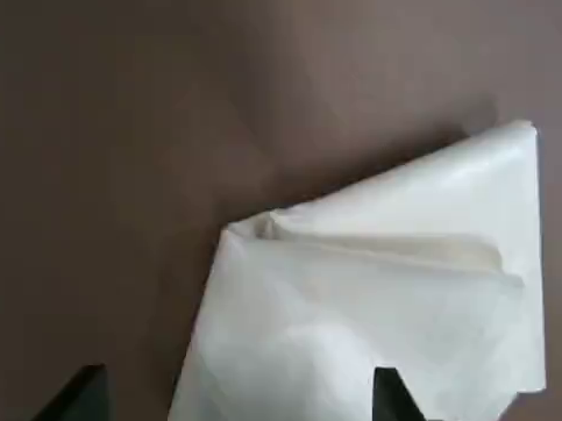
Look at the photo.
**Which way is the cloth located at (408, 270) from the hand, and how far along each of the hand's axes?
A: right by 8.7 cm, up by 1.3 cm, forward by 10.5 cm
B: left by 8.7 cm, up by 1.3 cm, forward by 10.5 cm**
A

